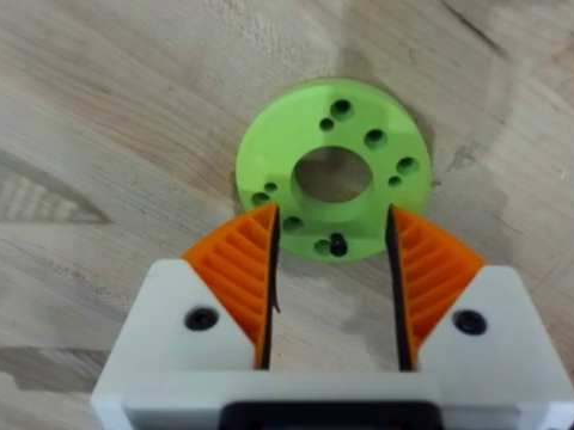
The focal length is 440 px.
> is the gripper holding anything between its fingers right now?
no, it looks open and empty
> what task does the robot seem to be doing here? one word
grasping
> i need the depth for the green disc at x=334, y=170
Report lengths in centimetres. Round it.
22
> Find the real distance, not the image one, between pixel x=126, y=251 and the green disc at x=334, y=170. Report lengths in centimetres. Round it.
13
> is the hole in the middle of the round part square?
no, it's round
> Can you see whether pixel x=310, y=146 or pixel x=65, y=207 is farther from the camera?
pixel x=65, y=207
